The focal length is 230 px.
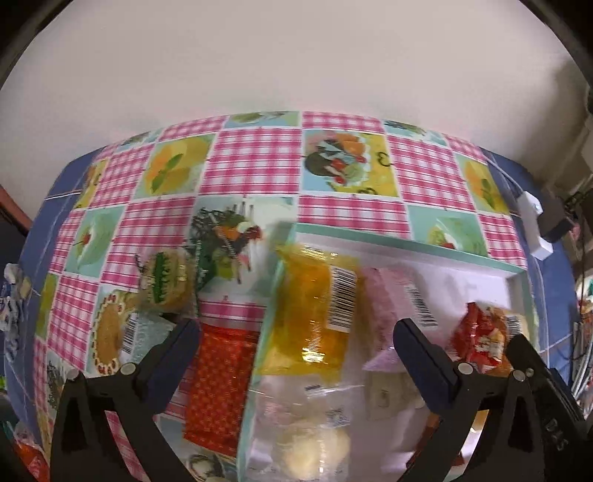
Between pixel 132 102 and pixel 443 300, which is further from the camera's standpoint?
pixel 132 102

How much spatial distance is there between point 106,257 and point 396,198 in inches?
15.02

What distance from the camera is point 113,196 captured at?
0.275 m

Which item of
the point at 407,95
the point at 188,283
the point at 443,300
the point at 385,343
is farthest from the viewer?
the point at 407,95

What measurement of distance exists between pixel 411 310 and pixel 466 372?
7.6 centimetres

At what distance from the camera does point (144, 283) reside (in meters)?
0.161

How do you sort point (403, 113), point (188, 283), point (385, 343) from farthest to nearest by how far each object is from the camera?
point (403, 113) > point (188, 283) > point (385, 343)

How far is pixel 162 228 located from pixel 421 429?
35.1 cm

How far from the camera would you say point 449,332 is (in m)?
0.177

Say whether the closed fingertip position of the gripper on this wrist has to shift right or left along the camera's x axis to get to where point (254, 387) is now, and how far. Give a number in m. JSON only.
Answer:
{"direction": "left", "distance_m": 0.030}

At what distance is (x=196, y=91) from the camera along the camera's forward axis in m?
0.281

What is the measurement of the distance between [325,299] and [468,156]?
37.1 centimetres

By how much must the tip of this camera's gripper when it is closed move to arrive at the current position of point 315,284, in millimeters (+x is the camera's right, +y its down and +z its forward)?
(14, -14, 26)

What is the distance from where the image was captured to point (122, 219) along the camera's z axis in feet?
0.828

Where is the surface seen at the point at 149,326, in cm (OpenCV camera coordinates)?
(-12.5, 6.2, 15.9)

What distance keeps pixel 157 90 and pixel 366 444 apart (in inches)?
21.98

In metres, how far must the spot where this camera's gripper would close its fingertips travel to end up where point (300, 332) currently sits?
0.024

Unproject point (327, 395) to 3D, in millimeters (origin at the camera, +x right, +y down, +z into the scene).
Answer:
(23, 102, 142)

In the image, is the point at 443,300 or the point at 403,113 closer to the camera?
the point at 443,300

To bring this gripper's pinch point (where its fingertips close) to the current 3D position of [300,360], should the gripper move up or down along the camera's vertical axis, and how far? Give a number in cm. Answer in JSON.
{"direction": "down", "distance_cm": 3.6}

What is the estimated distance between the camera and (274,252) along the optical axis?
223mm

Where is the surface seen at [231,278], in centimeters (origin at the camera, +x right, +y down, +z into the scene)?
(-6.2, 2.3, 21.2)

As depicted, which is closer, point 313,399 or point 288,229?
point 313,399

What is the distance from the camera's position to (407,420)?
144mm

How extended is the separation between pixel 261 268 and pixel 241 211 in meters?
0.073

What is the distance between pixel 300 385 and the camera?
14.6cm

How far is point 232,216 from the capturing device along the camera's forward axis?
0.795 feet
